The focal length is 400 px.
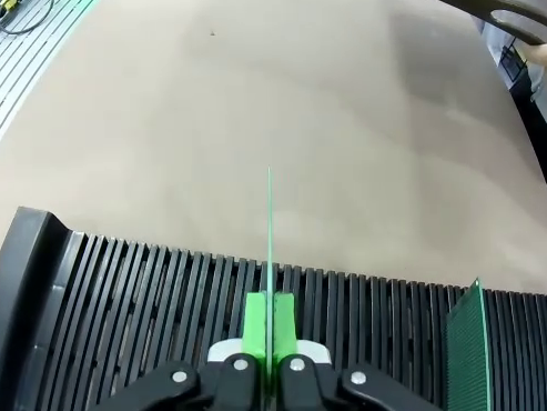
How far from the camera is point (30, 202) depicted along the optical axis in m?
0.299

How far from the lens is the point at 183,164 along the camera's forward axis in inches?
13.31

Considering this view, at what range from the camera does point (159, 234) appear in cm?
30.0

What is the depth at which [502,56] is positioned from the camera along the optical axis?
200.4 centimetres

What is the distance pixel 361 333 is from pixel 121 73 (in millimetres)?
351

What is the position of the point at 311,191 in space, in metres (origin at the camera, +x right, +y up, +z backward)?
(0.032, 0.012, -0.339)

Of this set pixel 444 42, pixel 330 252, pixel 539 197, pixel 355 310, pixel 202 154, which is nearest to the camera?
pixel 355 310

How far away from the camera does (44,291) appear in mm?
238

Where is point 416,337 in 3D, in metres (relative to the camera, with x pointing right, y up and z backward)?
(0.102, -0.093, -0.259)

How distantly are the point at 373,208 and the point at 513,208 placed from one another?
16.5cm

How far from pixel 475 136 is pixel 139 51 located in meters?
0.399

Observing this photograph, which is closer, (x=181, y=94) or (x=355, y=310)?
(x=355, y=310)

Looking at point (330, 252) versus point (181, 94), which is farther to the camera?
point (181, 94)

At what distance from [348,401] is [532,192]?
0.398 m

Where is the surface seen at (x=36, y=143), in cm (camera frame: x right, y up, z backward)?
(-22.9, 6.0, -33.3)

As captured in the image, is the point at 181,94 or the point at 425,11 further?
the point at 425,11

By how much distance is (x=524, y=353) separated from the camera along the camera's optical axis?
25.6 cm

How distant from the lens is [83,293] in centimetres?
24.3

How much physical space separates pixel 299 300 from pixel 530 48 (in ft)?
0.899

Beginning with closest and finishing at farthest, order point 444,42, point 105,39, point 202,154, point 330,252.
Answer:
1. point 330,252
2. point 202,154
3. point 105,39
4. point 444,42

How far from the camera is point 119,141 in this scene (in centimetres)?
34.5

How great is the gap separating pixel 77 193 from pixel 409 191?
297mm

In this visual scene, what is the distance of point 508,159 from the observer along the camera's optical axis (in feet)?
1.314
